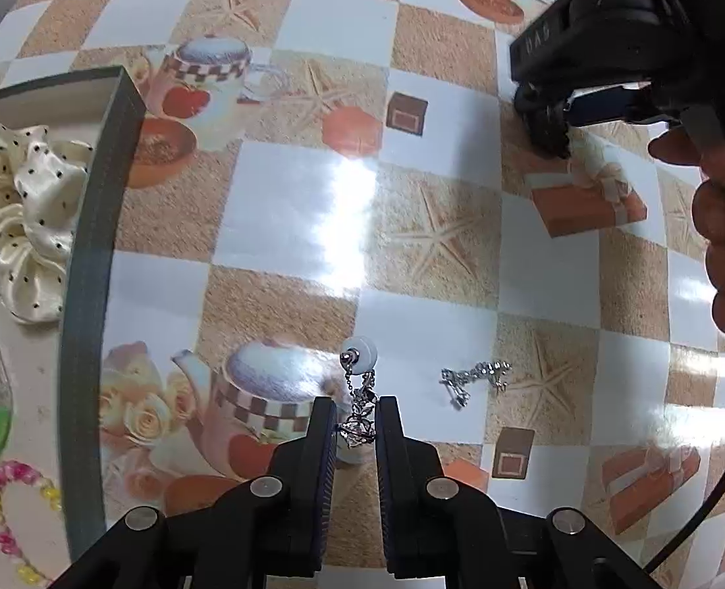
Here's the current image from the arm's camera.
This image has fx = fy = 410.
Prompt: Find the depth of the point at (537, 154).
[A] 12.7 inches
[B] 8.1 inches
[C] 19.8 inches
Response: B

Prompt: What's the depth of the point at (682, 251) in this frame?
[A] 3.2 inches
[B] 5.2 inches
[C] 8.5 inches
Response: C

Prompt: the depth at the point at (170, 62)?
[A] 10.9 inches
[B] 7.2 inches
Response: B

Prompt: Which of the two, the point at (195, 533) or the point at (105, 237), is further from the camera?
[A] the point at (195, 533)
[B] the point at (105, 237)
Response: B

